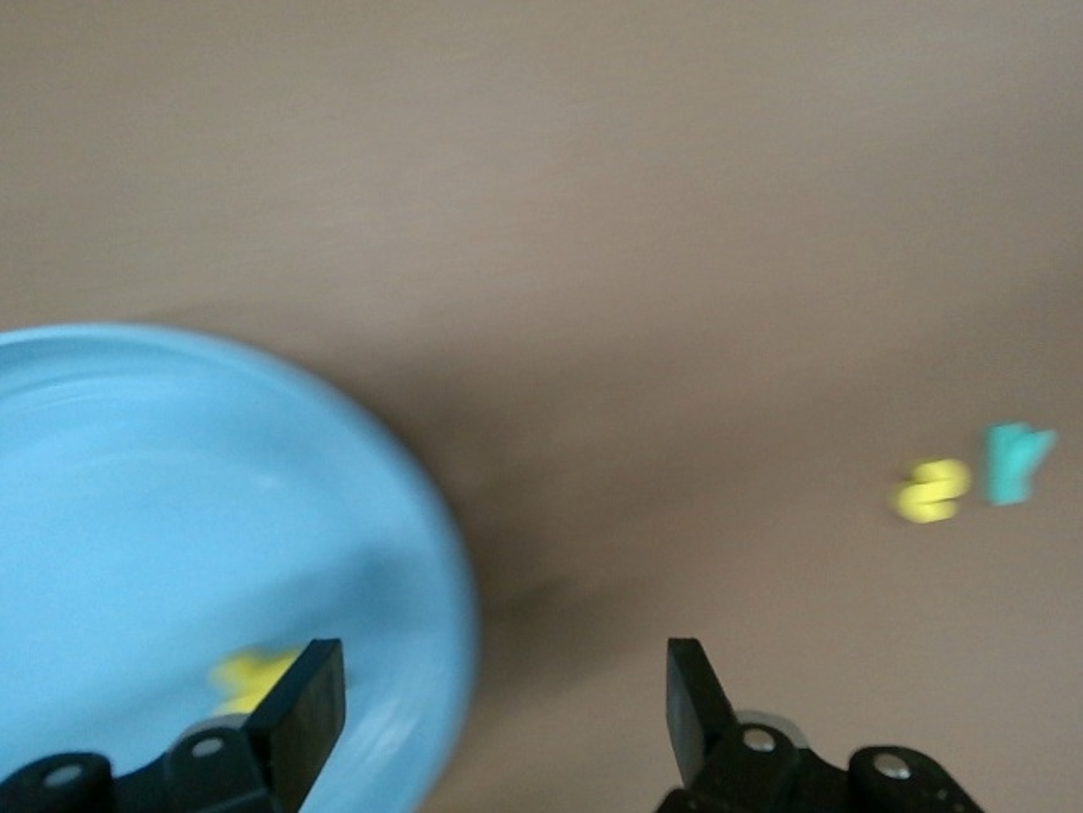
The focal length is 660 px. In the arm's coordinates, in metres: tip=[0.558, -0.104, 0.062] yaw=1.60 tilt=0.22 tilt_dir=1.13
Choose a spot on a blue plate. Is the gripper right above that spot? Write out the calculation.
Blue plate: pixel (102, 492)
Where the gripper would land: (478, 553)
Offset right in the picture ~ -0.114 m
Offset up in the picture ~ 0.034 m
Picture right, in the arm's axes = (cos(yaw), sin(yaw)) = (cos(1.60), sin(1.60)) = (-0.029, 1.000)
Picture up, in the arm's axes = (-sin(yaw), cos(yaw)) = (-1.000, -0.029)
Move = offset right * picture right + offset up * picture up = -0.114 * (-0.029, 1.000) + 0.034 * (-1.000, -0.029) = (-0.031, -0.115) m
New position = tip + move = (0.558, -0.104) + (-0.031, -0.115) = (0.527, -0.219) m
Length of the move = sqrt((-0.031)**2 + (-0.115)**2) = 0.119 m
Lined up (within 0.02 m)? 0.119 >= 0.02, so no
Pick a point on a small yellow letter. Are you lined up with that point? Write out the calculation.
Small yellow letter: pixel (251, 680)
Where the gripper would land: (478, 553)
Offset right in the picture ~ -0.077 m
Offset up in the picture ~ -0.032 m
Picture right, in the arm's axes = (cos(yaw), sin(yaw)) = (cos(1.60), sin(1.60)) = (-0.029, 1.000)
Picture up, in the arm's axes = (-sin(yaw), cos(yaw)) = (-1.000, -0.029)
Move = offset right * picture right + offset up * picture up = -0.077 * (-0.029, 1.000) + (-0.032) * (-1.000, -0.029) = (0.034, -0.076) m
New position = tip + move = (0.558, -0.104) + (0.034, -0.076) = (0.592, -0.180) m
Length of the move = sqrt(0.034**2 + (-0.076)**2) = 0.083 m
Lined up (within 0.02 m)? 0.083 >= 0.02, so no
